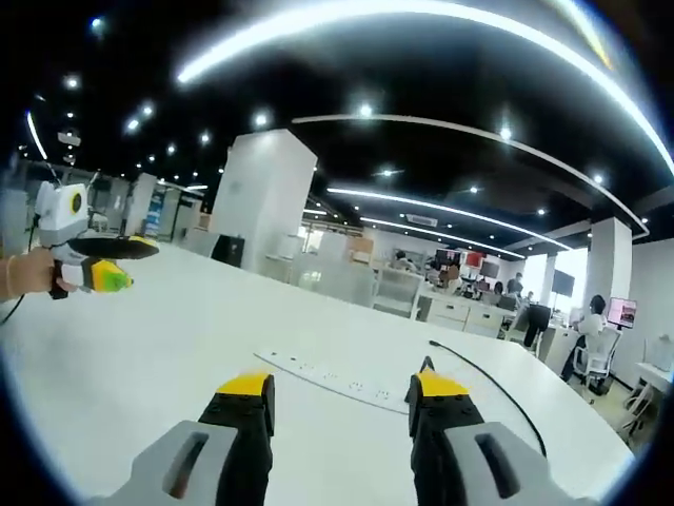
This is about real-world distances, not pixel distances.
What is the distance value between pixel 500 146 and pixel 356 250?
2.635 metres

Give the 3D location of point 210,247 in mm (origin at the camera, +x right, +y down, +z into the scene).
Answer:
(-913, -146, 1380)

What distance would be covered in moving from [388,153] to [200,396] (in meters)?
4.084

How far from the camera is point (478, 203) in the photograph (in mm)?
4176

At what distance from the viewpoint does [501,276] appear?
199.80 inches

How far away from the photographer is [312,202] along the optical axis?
526.5 centimetres

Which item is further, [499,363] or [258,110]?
[258,110]

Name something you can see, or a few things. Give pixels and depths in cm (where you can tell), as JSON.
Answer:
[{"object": "white pillar", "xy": [263, 216], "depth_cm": 275.5}, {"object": "cable", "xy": [490, 378]}, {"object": "desk", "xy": [138, 359]}, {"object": "power strip", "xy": [326, 375], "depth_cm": 32.0}, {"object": "plug", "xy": [433, 344], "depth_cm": 55.3}]

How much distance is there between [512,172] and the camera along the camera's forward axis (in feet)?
8.388

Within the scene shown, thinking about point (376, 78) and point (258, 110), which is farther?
point (258, 110)

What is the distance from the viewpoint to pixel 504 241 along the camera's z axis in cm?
483.4

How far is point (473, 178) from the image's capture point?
10.904 feet

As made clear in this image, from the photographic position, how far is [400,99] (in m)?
2.035

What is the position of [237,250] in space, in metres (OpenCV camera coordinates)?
(-1.255, -0.215, 2.535)

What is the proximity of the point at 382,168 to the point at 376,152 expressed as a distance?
568 millimetres

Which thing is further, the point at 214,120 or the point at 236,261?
the point at 214,120

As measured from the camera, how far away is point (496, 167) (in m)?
2.657

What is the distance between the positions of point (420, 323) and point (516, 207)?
15.330 ft
